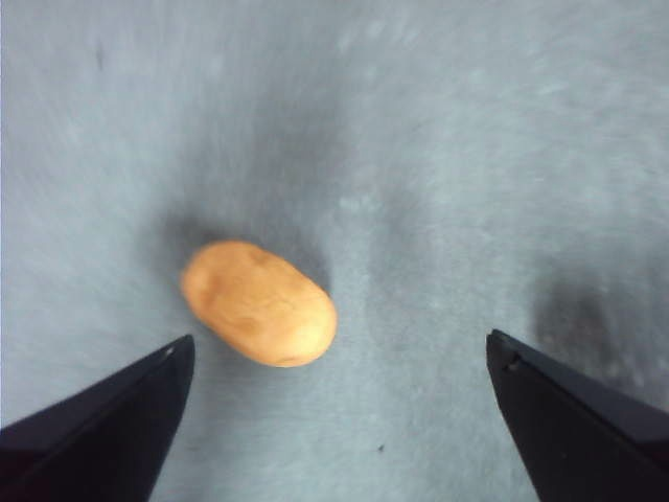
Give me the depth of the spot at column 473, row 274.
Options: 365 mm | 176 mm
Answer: 365 mm
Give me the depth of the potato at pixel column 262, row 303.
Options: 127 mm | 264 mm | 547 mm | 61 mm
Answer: 264 mm
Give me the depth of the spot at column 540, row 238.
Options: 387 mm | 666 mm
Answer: 387 mm
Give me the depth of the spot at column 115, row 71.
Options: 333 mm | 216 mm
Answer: 333 mm
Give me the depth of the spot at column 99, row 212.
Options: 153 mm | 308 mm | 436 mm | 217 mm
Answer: 308 mm
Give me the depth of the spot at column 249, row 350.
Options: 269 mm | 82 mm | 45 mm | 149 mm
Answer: 269 mm
